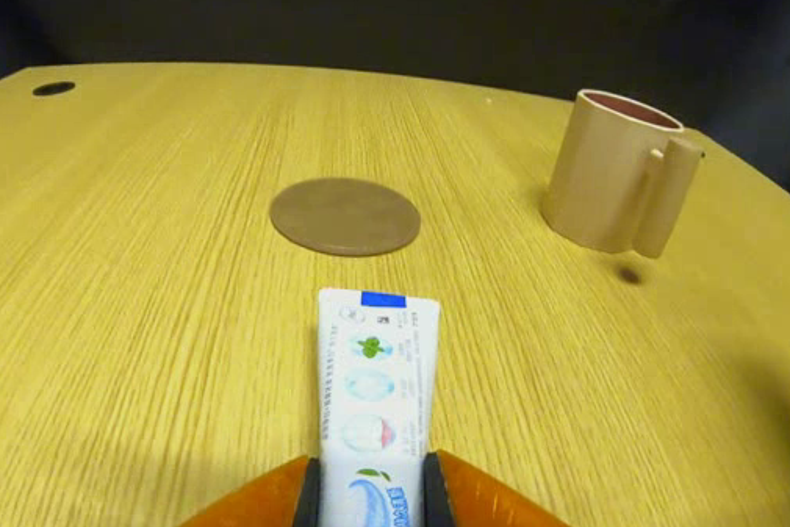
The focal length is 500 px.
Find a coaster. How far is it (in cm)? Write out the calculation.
Pixel: (337, 215)
Edges: (271, 217), (420, 217)
Size in pixels = 420 - 271 = 149 px
Real size ≈ 8.8 cm
Distance from the camera = focal length · real size / size in pixels = 500 · 8.8 / 149 = 29.5 cm
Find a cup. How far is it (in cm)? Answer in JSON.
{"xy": [628, 160], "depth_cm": 26.2}
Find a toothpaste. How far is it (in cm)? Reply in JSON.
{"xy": [377, 327], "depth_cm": 15.9}
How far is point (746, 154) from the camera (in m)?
0.683
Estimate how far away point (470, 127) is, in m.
0.468
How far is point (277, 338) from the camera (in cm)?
20.7
